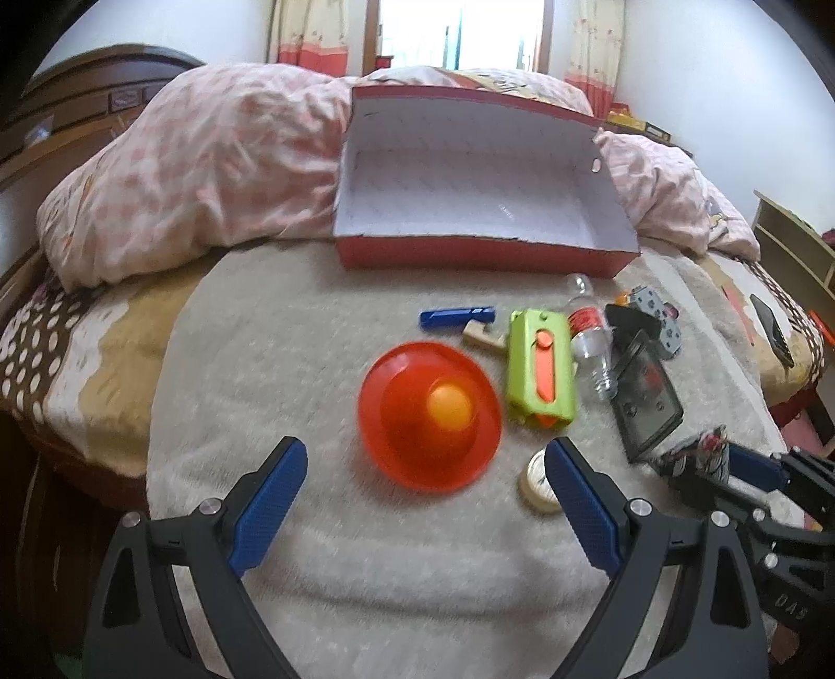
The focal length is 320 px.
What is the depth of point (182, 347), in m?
0.190
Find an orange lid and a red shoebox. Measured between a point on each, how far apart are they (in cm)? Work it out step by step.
Orange lid: pixel (430, 413), depth ≈ 12.6 cm
Red shoebox: pixel (453, 177), depth ≈ 30.9 cm
Gap across the image ≈ 21.3 cm
Depth gap = 30.9 - 12.6 = 18.3 cm
Total distance = √(gap across the image² + depth gap²) = √(21.3² + 18.3²) = 28.1 cm
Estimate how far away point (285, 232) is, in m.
0.285
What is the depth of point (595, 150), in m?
0.282
